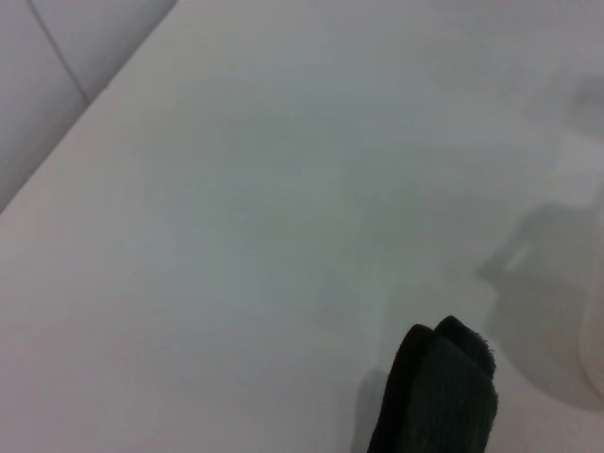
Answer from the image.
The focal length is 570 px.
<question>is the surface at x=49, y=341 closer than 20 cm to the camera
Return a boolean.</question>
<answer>False</answer>
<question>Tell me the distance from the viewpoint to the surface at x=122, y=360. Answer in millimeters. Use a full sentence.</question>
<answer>The surface at x=122, y=360 lies at roughly 272 mm from the camera.</answer>
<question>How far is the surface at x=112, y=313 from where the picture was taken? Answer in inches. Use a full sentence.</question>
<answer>The surface at x=112, y=313 has a depth from the camera of 11.3 in.</answer>
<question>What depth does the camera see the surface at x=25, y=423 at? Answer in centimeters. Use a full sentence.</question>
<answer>In this image, the depth of the surface at x=25, y=423 is roughly 26.1 cm.</answer>
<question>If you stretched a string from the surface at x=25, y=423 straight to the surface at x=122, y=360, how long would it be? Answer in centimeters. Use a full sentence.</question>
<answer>The surface at x=25, y=423 and the surface at x=122, y=360 are 4.9 cm apart.</answer>
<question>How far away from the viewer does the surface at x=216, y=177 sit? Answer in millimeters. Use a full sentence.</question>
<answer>The distance from the camera to the surface at x=216, y=177 is 331 mm.</answer>
